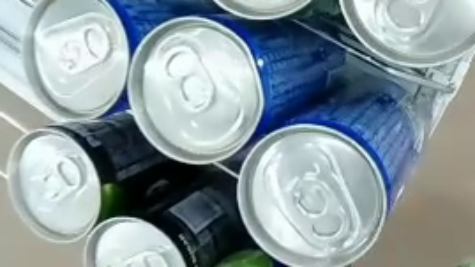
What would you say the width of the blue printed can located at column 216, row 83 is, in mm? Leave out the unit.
46
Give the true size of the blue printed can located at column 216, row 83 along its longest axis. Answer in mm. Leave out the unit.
75
